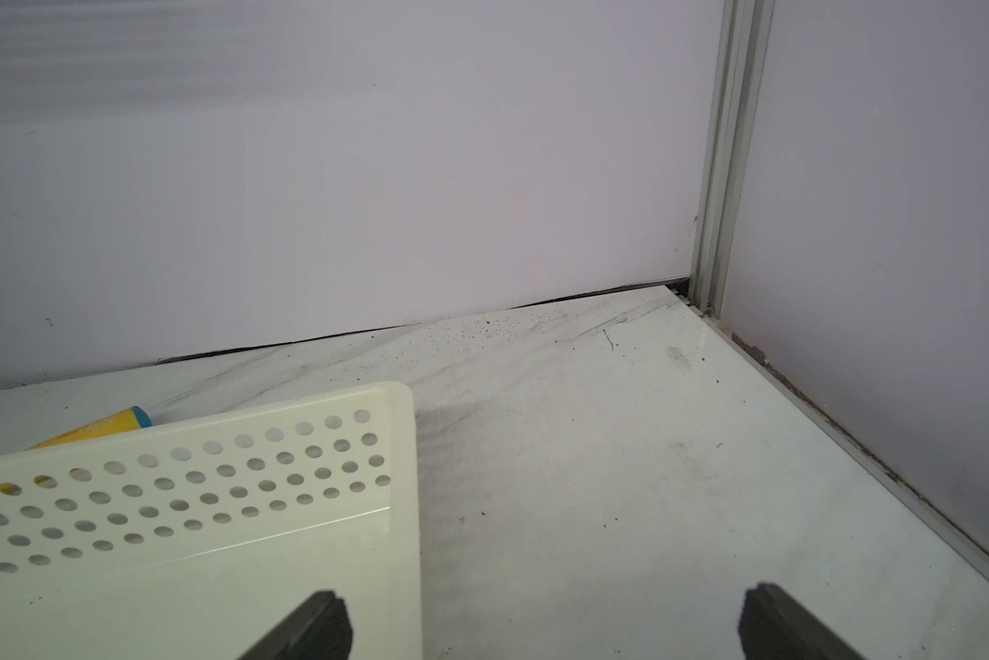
- Would you say the white perforated basket seen at 135,551 is left or right of the gripper? Answer in a sentence.
- It's left for the white perforated basket seen at 135,551.
- Compute the distance along the gripper's forward axis from the finger tips to the white perforated basket seen at 135,551. No need to be exact. Tell me briefly.
- 4 inches ahead.
